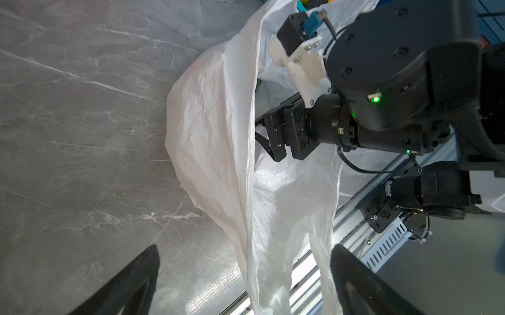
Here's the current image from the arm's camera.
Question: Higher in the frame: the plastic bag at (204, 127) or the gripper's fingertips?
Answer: the plastic bag at (204, 127)

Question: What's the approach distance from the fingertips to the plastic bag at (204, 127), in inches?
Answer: approx. 5in

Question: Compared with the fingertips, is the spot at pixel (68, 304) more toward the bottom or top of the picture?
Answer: bottom

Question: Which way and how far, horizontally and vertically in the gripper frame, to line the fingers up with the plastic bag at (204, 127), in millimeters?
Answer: left by 49mm, up by 23mm

